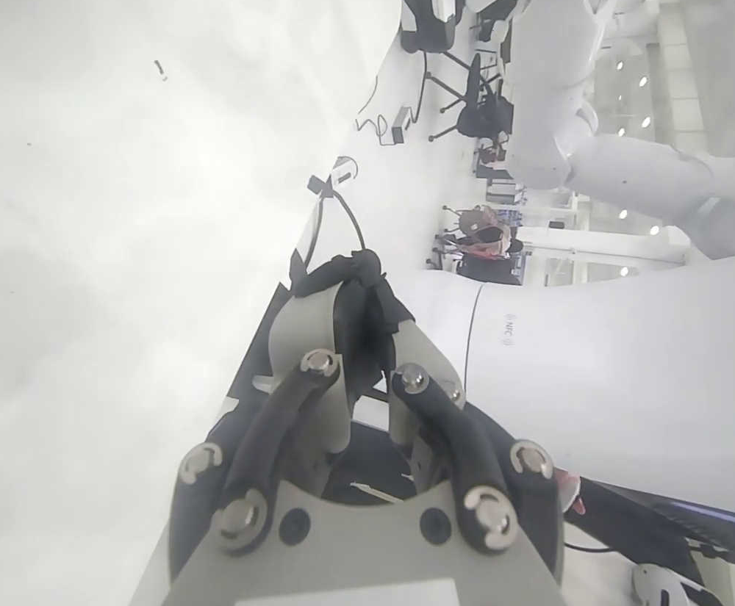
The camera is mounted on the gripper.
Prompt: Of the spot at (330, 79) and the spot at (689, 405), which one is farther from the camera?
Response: The spot at (330, 79) is deeper.

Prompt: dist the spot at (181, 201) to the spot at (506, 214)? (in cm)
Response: Roughly 469.4 cm.

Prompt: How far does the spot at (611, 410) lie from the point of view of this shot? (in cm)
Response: Roughly 30.5 cm.

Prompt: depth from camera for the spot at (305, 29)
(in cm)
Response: I'd estimate 34.9 cm.

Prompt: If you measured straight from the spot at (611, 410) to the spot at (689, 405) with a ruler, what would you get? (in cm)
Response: I get 5.6 cm.

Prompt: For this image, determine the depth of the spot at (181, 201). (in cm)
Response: It's 25.8 cm away.

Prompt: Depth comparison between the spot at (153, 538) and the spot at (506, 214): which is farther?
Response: The spot at (506, 214).

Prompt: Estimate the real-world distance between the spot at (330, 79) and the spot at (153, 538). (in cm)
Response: Best guess: 51.7 cm.

